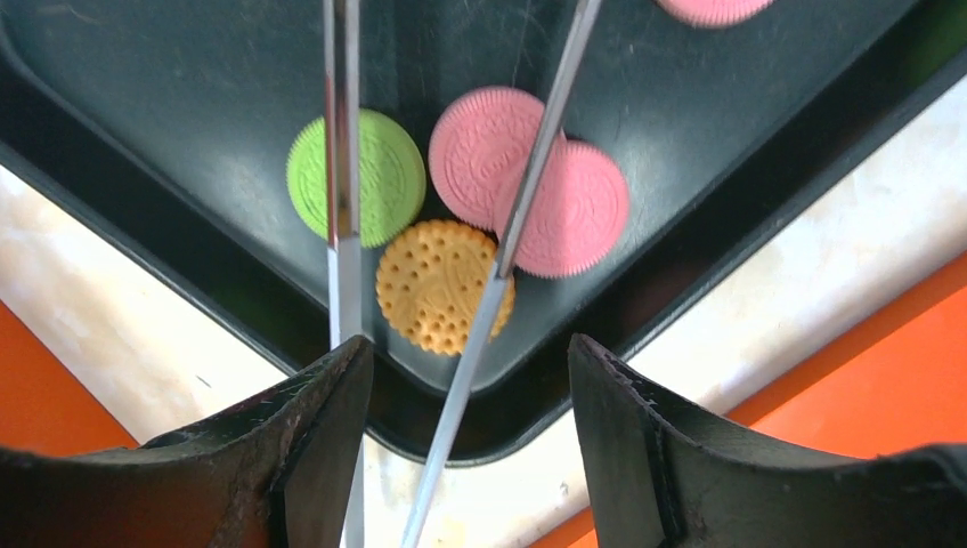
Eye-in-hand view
Query: If the green cookie at 391,160 is to end up where the pink cookie at 578,210 is now, must it go right or left in the camera view?
Result: right
Query: Does moving the pink cookie at 578,210 leftward, as the camera sees it, eat into the gap between it and the green cookie at 391,160?
Result: yes
